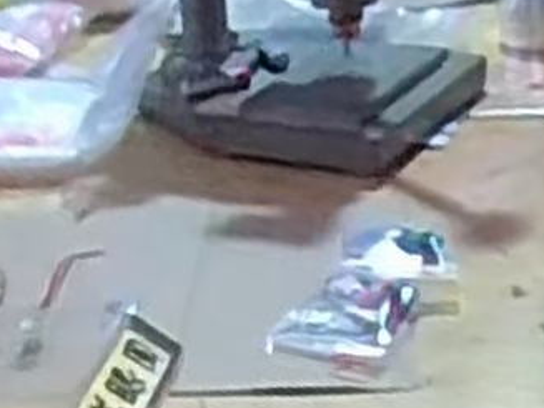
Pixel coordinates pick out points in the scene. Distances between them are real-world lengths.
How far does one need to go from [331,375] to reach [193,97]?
0.350 meters

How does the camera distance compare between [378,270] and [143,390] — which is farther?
[378,270]

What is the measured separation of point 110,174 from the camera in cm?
85.9

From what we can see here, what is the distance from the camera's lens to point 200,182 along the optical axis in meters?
0.852

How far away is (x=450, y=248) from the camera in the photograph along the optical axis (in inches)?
28.18

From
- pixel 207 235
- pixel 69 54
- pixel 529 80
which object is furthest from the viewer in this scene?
pixel 69 54

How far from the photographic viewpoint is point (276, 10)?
104.5cm

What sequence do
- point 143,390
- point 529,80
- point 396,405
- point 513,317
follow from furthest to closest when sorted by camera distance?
point 529,80 → point 513,317 → point 396,405 → point 143,390

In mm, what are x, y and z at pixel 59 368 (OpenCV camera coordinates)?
(-99, 77, 618)

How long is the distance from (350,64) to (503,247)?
0.235 m

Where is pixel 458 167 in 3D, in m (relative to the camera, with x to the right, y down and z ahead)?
(0.115, -0.023, 0.838)

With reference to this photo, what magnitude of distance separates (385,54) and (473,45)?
0.365 ft

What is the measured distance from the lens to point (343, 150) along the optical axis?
83.1cm

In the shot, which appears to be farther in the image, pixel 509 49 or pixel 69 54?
pixel 69 54

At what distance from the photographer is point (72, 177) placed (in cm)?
85.9

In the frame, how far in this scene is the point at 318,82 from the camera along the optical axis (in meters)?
0.901

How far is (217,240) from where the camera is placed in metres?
0.746

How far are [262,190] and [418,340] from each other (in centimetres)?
21.9

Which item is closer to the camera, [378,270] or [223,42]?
[378,270]

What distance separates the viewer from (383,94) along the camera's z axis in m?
0.871

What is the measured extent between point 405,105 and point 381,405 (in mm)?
343

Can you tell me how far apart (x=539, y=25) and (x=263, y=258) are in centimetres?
45.6

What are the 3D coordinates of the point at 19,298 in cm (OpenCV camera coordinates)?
(-13.4, 5.0, 70.2)
